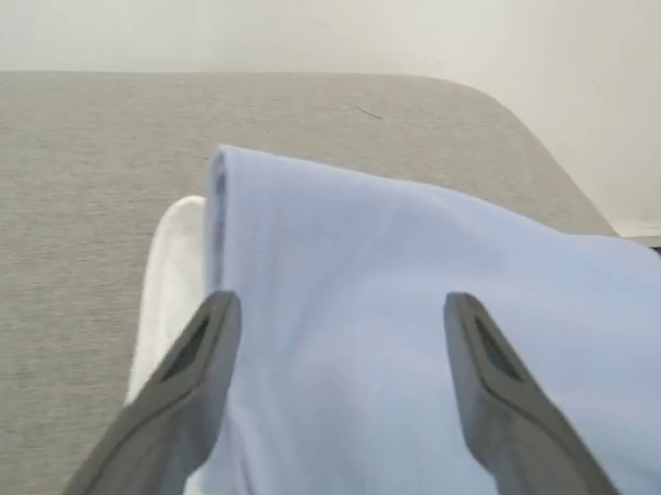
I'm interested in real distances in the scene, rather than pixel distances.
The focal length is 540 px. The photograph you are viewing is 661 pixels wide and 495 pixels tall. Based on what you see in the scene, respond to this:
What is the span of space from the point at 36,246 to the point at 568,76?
1.851ft

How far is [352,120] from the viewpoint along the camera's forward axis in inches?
14.60

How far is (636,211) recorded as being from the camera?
76.8 centimetres

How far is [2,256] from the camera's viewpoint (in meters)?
0.234

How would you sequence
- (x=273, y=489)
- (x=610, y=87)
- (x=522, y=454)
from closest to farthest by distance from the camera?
(x=522, y=454) → (x=273, y=489) → (x=610, y=87)

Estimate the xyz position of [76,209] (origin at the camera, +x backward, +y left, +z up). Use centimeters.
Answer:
(-26.1, 12.2, 1.8)

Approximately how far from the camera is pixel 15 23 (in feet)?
1.553

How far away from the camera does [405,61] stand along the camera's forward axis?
55.0 cm

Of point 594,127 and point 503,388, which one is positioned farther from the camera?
point 594,127

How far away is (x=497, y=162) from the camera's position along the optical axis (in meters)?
0.354

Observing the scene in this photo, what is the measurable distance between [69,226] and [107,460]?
20.7cm

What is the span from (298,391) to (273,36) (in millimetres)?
422

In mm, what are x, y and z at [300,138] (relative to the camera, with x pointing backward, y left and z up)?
(-340, 19, 69)

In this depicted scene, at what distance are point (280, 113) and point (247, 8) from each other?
0.607 feet

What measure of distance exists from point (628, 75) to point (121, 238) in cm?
59.5

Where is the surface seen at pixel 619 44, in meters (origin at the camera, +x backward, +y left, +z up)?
(-0.570, -0.315, 0.222)

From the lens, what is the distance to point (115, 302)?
0.221 m

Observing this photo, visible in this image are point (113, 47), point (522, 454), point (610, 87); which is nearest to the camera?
point (522, 454)

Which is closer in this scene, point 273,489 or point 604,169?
point 273,489

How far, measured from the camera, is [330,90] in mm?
407

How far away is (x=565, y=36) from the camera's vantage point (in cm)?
55.5

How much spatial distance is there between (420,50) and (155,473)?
0.539 metres

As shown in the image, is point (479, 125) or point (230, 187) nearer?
point (230, 187)
